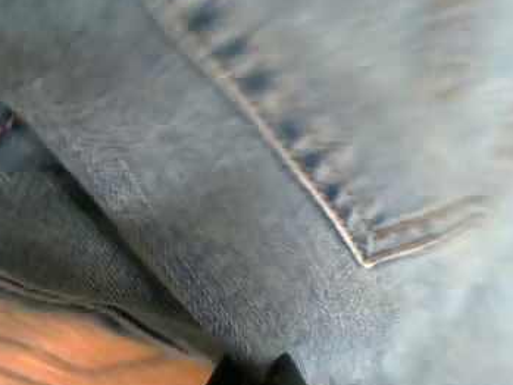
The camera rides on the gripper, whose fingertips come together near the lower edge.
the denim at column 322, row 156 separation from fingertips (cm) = 8.6
